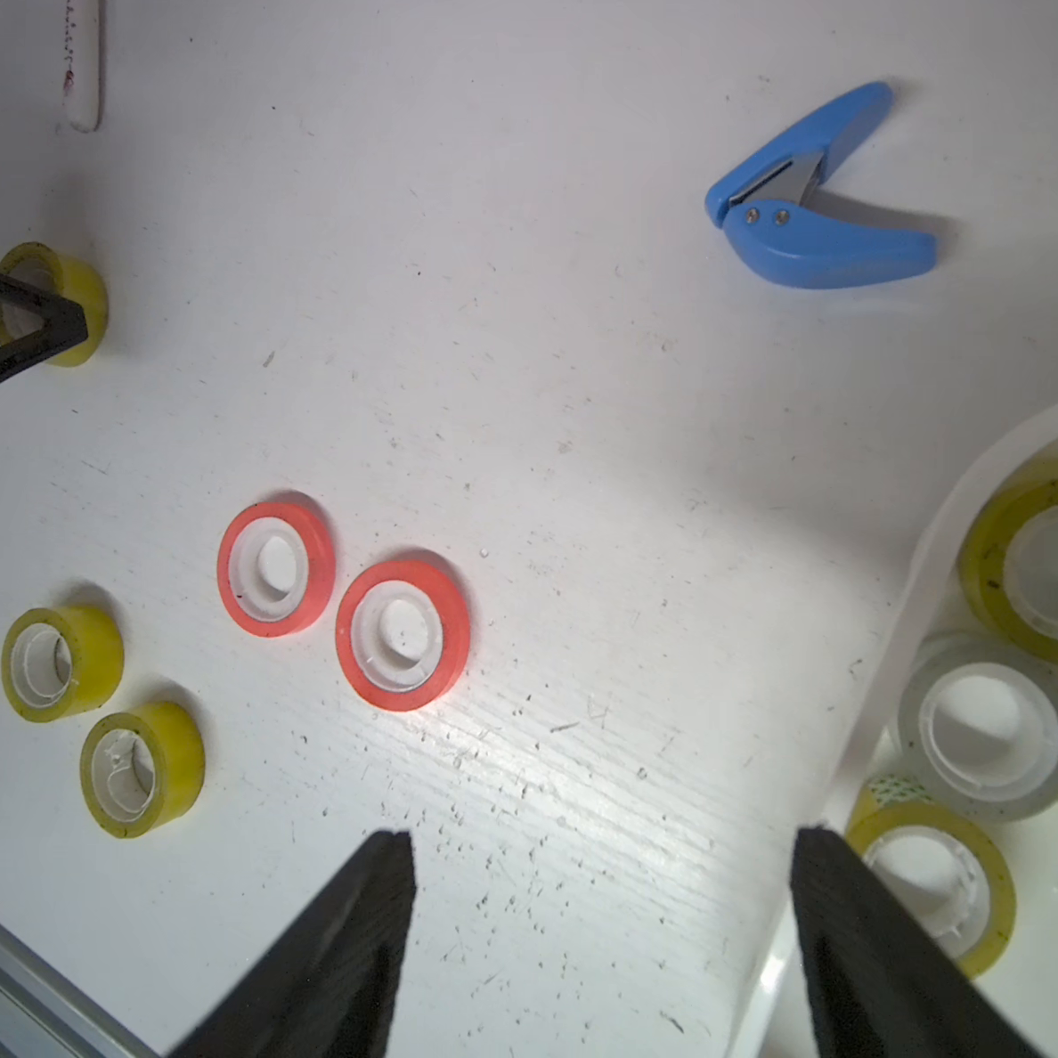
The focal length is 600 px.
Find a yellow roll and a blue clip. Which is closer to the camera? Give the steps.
Yellow roll: at (63, 655), depth ≈ 27.1 cm
Blue clip: at (805, 250), depth ≈ 17.9 cm
Depths: 17.9 < 27.1
Closer: blue clip
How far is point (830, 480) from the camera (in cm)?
19.8
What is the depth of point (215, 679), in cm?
25.6
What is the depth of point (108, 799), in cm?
24.8
